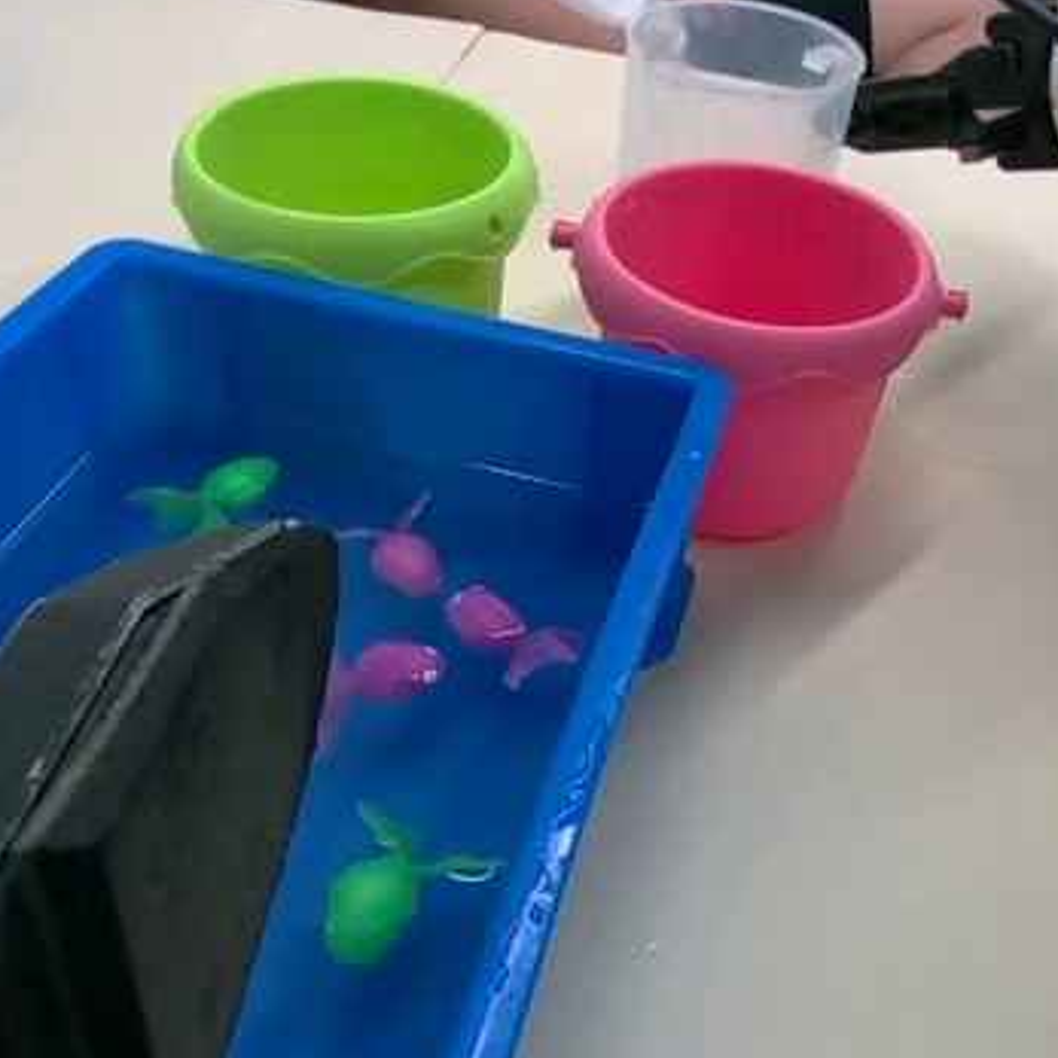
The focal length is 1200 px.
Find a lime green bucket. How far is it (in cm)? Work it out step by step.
Pixel: (403, 233)
Opposite edges: (185, 140), (527, 215)
Apparent size = √((527 − 185)² + (215 − 140)²) = 350 px
Real size ≈ 11.2 cm
Depth = focal length × real size ÷ apparent size = 1200 × 11.2 ÷ 350 = 38.4 cm
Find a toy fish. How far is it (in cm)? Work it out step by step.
Pixel: (233, 486)
Opposite edges: (157, 516), (273, 480)
Apparent size = √((273 − 157)² + (516 − 480)²) = 121 px
Real size ≈ 3.6 cm
Depth = focal length × real size ÷ apparent size = 1200 × 3.6 ÷ 121 = 35.7 cm
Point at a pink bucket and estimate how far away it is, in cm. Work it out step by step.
Pixel: (769, 272)
Opposite edges: (706, 163), (858, 466)
Apparent size = √((858 − 706)² + (466 − 163)²) = 339 px
Real size ≈ 12.1 cm
Depth = focal length × real size ÷ apparent size = 1200 × 12.1 ÷ 339 = 42.8 cm
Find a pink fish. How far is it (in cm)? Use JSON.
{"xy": [483, 620], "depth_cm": 33.4}
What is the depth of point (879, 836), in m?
0.326
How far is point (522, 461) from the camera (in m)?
0.368
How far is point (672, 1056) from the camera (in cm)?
26.7
